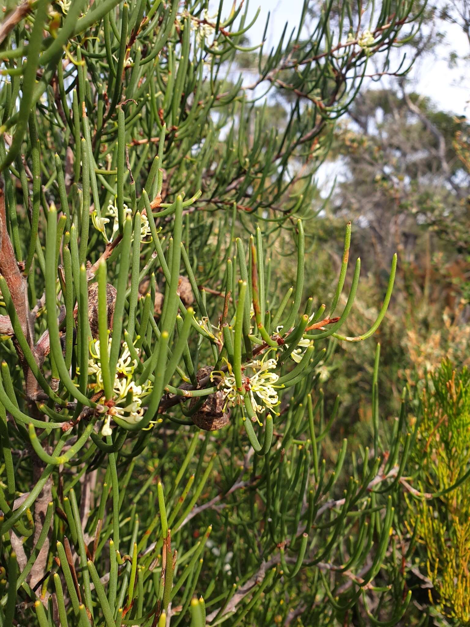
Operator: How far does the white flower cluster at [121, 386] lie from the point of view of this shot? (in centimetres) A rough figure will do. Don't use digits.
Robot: Eighteen centimetres.
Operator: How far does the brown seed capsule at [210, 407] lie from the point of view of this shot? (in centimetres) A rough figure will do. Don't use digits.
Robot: Twenty-one centimetres.
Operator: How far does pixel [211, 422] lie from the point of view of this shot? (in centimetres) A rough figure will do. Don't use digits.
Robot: Twenty-one centimetres.
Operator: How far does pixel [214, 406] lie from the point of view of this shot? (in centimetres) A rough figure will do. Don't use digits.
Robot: Twenty-one centimetres.
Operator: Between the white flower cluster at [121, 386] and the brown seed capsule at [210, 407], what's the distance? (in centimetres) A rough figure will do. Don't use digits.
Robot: Four centimetres.
